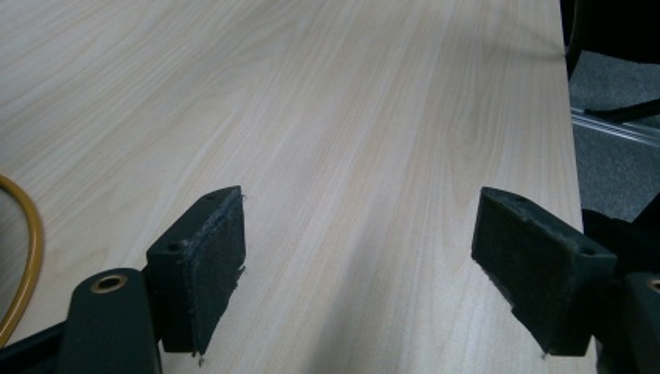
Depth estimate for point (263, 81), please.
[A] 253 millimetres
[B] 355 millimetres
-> A
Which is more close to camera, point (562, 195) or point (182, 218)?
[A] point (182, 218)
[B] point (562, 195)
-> A
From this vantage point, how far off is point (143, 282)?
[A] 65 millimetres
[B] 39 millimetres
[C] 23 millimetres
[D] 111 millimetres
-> A
